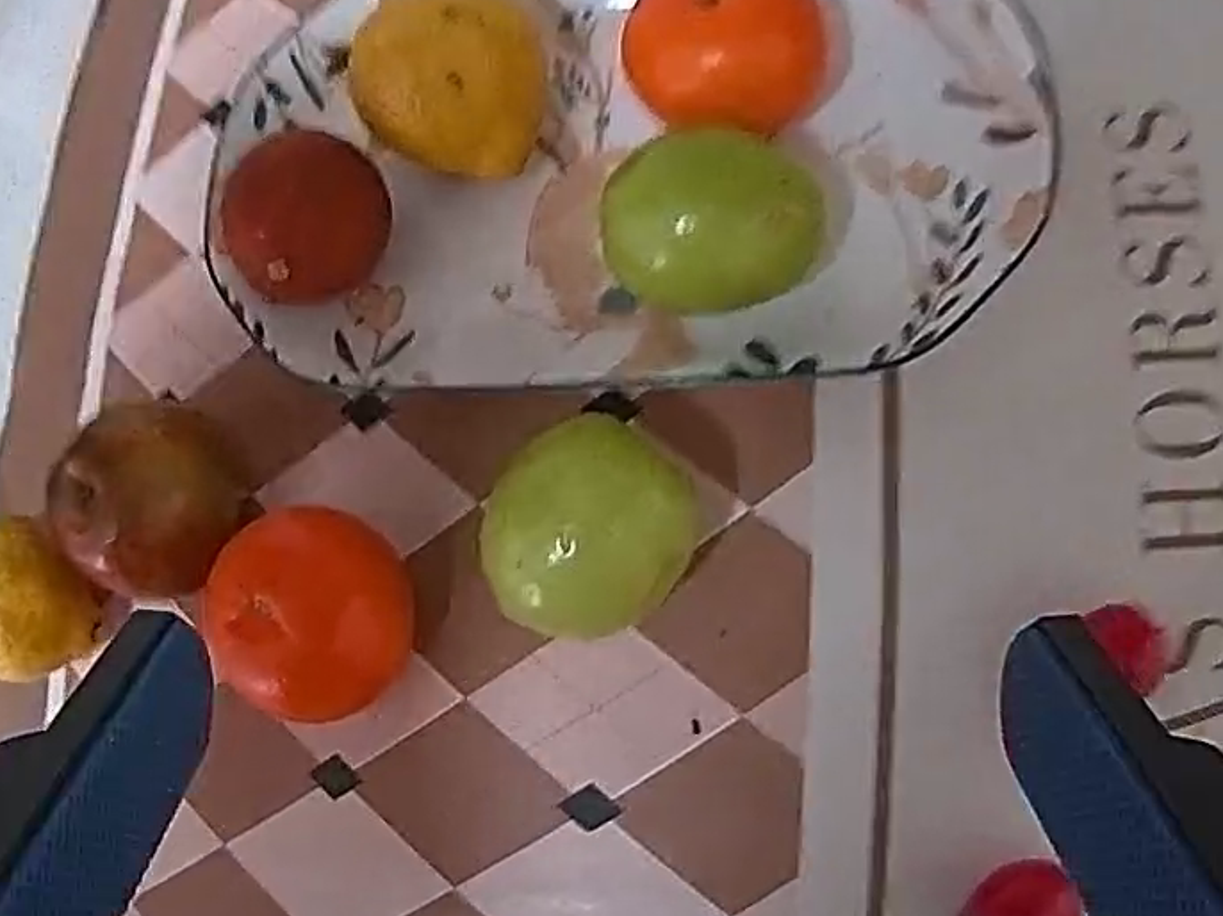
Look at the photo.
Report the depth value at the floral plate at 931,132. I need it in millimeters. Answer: 324 mm
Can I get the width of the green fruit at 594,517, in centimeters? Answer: 5.9 cm
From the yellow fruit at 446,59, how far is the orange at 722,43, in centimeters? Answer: 8.0 cm
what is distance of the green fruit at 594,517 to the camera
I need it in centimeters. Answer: 27.5 cm
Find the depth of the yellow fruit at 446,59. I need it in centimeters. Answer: 31.1 cm
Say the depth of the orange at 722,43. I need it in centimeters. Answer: 30.2 cm
